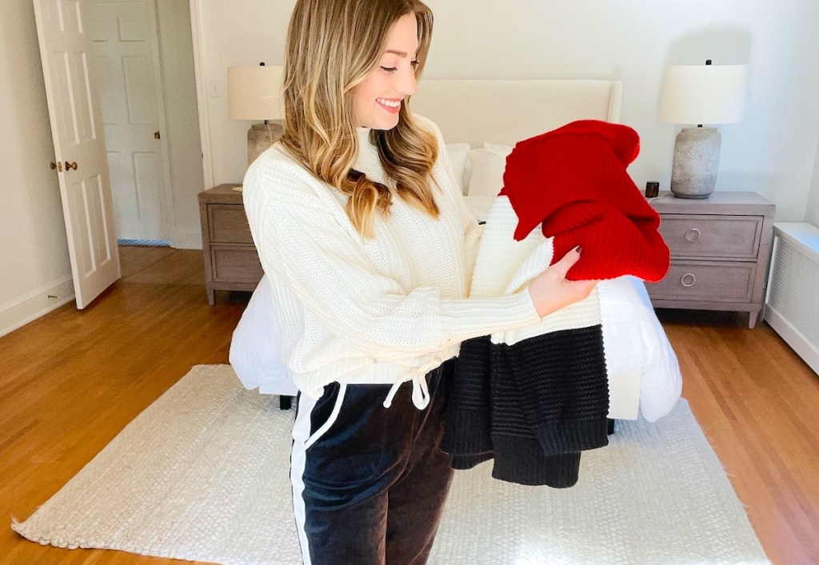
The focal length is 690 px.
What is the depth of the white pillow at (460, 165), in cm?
384.8
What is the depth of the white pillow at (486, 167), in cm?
374.2
